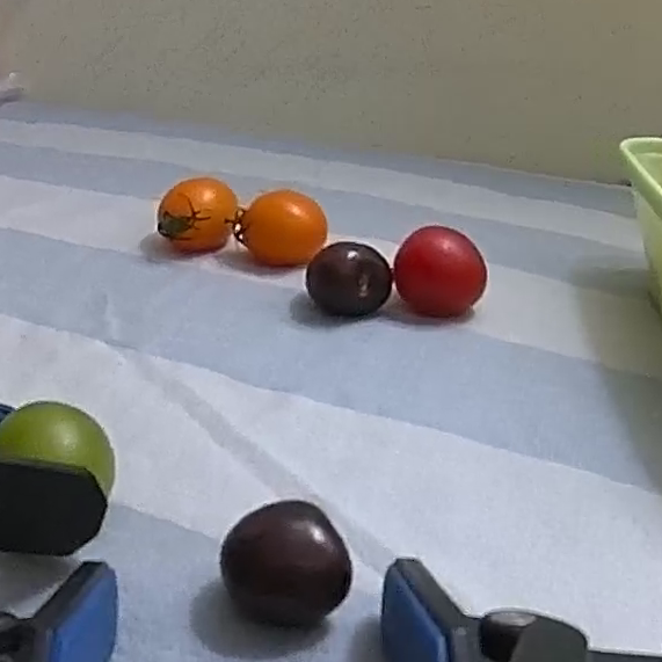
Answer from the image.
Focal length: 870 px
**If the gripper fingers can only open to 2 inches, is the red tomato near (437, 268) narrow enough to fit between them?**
Yes

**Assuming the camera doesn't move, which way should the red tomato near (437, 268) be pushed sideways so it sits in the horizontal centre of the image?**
left

